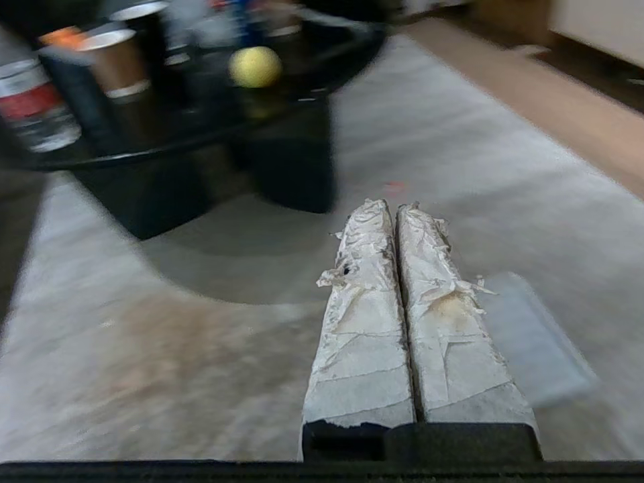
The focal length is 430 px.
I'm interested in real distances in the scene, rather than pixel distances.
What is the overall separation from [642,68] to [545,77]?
0.992ft

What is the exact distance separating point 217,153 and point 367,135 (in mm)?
496

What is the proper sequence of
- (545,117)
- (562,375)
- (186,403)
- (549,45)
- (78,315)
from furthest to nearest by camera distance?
(549,45) → (545,117) → (78,315) → (186,403) → (562,375)

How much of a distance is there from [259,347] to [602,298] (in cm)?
69.6

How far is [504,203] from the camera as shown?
3.488 feet

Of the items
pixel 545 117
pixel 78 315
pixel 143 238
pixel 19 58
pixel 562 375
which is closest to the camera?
pixel 19 58

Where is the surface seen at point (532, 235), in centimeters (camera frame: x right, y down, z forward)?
(49.2, -1.5, 96.8)

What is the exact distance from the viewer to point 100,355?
943 mm

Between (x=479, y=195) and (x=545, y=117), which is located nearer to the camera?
(x=479, y=195)

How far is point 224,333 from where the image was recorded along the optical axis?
92.7cm

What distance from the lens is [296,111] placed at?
2.296ft

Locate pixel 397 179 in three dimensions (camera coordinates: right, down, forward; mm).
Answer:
(214, -175, 1205)

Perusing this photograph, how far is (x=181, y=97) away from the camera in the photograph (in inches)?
30.73

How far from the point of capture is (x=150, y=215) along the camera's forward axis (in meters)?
1.15

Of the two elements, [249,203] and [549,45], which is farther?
[549,45]

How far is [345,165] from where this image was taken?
1.30 metres

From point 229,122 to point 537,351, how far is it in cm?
66.8

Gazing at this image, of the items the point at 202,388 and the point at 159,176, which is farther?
the point at 159,176

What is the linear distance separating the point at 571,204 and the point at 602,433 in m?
0.57

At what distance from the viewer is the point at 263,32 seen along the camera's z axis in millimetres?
913

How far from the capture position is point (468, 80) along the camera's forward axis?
5.183 ft

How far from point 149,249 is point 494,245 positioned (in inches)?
34.28

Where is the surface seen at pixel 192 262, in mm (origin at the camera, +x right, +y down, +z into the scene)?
(-320, 53, 1103)
